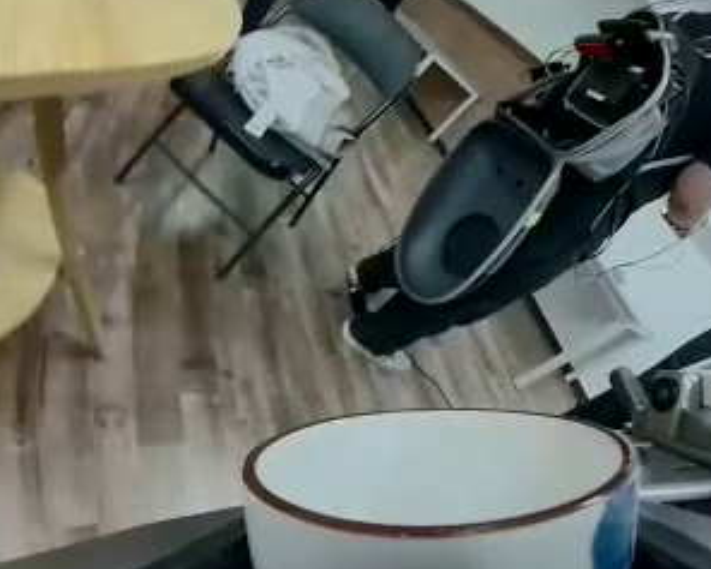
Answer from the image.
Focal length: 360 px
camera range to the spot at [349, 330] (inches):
46
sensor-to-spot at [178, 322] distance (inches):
34
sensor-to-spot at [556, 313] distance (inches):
77
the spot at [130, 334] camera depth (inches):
31
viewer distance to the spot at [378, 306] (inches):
49
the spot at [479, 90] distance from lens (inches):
117
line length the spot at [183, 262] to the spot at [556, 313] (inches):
76
